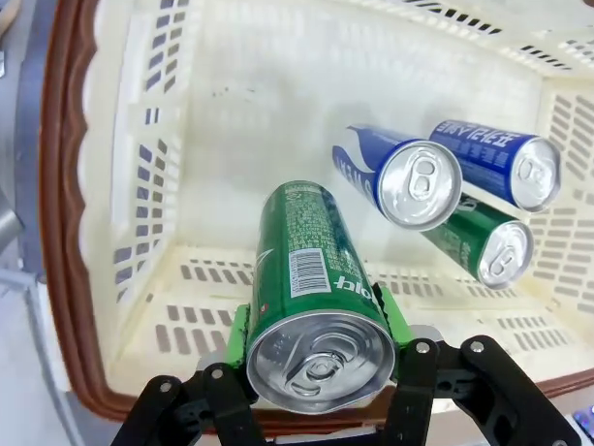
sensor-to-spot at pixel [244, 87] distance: 28.1 cm
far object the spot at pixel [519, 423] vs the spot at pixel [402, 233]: the spot at pixel [402, 233]
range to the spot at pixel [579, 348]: 21.1 cm
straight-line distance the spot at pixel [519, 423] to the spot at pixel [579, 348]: 23.5 cm
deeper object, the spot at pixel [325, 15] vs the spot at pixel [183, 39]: the spot at pixel [325, 15]
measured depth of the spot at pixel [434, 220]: 19.4 cm
